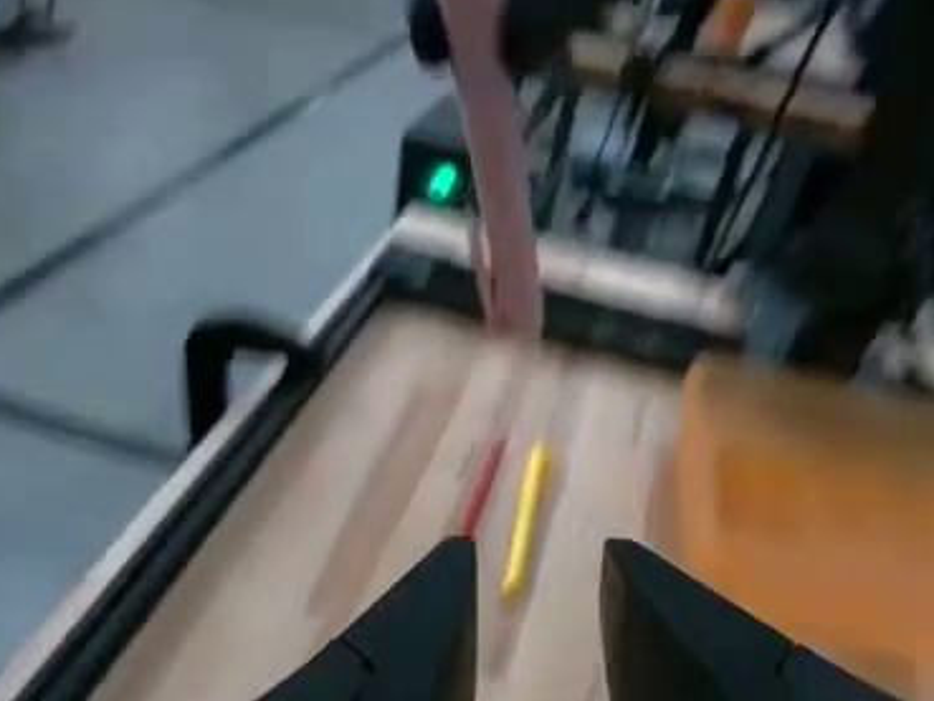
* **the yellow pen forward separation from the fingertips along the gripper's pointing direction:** 40.5 centimetres
